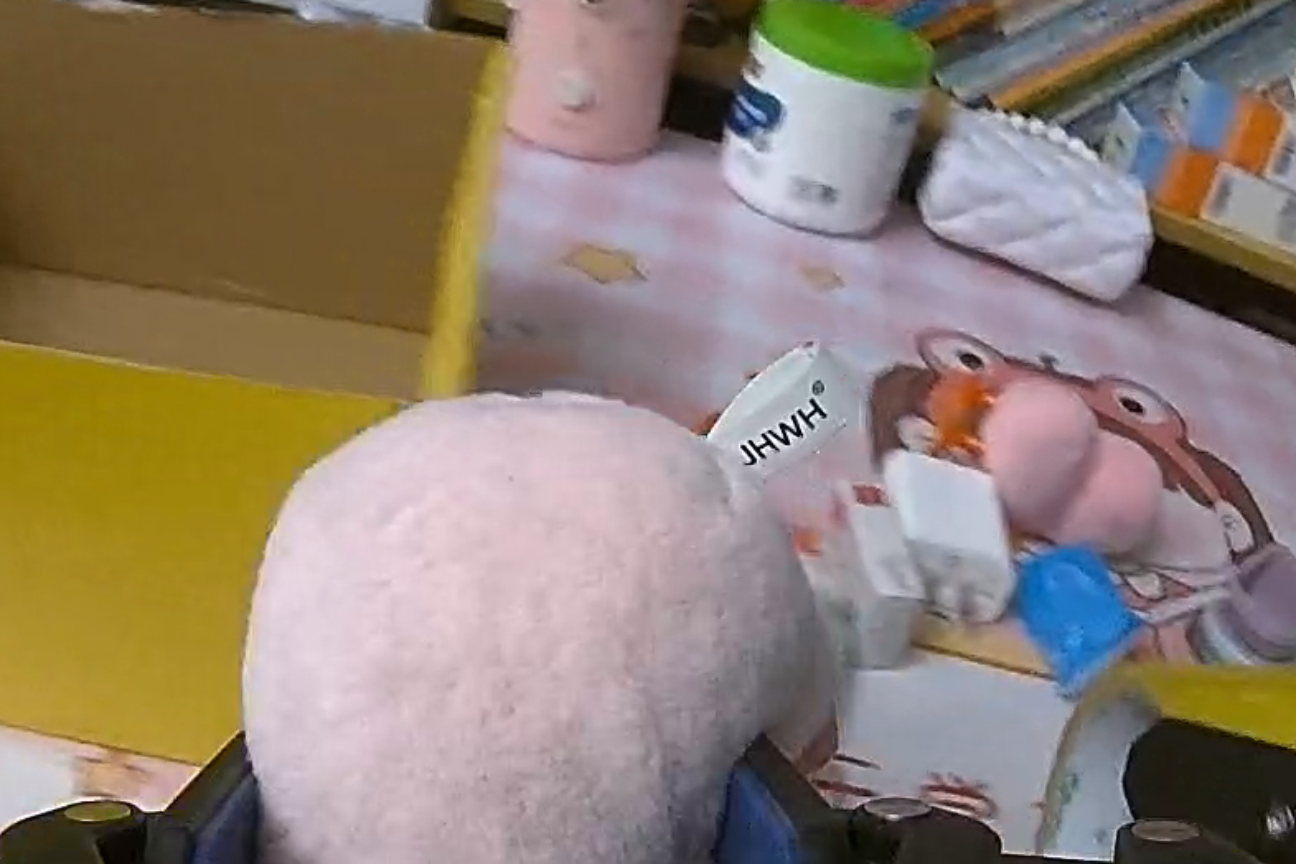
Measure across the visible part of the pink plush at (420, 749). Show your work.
Physical span ≈ 5.2 cm
Endpoints: (246, 727), (720, 787)
Span in the image = sqrt((720 - 246)^2 + (787 - 727)^2) = 478 px
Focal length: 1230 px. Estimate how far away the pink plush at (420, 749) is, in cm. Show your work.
Depth = focal length * physical span / span in the image = 1230 * 5.2 / 478 = 13.4 cm
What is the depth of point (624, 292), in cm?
51.0
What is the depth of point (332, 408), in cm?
22.7
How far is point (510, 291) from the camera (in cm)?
49.6
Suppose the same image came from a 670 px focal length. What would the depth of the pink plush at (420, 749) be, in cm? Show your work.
Depth = focal length * physical span / span in the image = 670 * 5.2 / 478 = 7.3 cm
